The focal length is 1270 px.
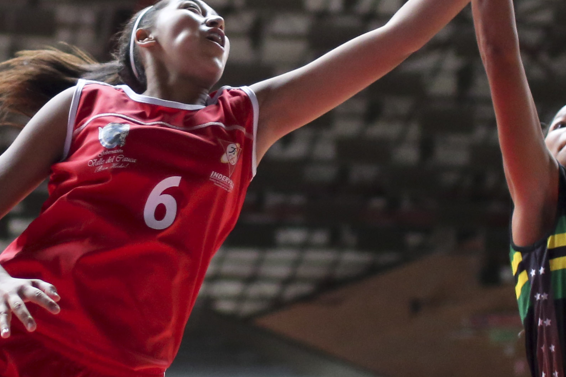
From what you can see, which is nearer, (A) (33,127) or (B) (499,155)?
(A) (33,127)

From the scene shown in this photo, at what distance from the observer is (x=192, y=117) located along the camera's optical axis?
227 centimetres

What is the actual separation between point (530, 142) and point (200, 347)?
73.9 ft

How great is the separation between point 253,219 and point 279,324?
23.1 feet

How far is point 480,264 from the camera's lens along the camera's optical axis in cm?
2548

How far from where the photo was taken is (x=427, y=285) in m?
26.9

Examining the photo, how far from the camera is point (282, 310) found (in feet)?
100

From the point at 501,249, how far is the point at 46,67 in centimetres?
2014

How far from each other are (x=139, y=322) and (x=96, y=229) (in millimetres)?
170

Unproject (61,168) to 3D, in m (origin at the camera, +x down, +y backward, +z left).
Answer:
(-0.04, -2.22, 0.38)

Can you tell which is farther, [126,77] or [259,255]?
[259,255]

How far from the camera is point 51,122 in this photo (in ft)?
7.43

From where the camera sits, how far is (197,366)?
76.0 ft

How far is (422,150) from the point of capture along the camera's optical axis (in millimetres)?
22005

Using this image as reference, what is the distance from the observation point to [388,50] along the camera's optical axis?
7.60 ft

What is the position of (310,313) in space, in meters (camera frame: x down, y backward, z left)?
(2.89, -29.65, -0.64)

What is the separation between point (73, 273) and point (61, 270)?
25mm

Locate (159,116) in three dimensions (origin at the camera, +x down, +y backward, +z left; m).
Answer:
(-0.13, -2.25, 0.22)

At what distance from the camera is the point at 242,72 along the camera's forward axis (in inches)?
706

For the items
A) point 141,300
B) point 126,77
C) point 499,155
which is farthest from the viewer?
point 499,155

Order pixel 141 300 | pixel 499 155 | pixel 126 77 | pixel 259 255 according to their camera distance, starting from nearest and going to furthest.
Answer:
pixel 141 300 → pixel 126 77 → pixel 499 155 → pixel 259 255

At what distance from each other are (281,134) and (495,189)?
22829 mm
